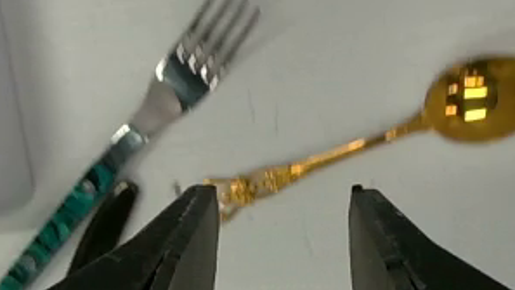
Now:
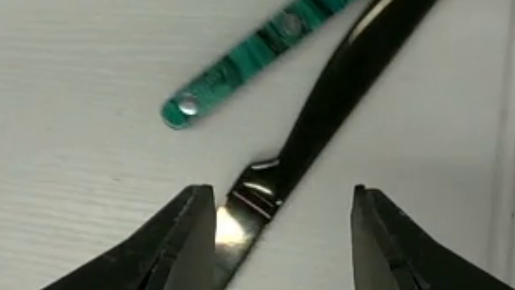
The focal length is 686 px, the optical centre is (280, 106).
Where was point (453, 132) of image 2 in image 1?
out of view
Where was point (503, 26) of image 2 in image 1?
hidden
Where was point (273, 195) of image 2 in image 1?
out of view
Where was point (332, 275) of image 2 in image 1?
out of view
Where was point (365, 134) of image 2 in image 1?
out of view
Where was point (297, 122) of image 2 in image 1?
out of view
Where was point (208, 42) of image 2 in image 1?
out of view
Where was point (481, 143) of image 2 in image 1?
out of view
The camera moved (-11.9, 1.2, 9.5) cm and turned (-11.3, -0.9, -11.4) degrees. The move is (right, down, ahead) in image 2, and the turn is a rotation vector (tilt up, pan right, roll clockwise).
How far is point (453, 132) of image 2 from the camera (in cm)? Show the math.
In image 1: out of view, so can't triangulate
Depth by eye ≈ 23.2 cm
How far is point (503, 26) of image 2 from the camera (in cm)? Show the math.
In image 1: hidden, so can't triangulate
Depth by eye ≈ 22.0 cm
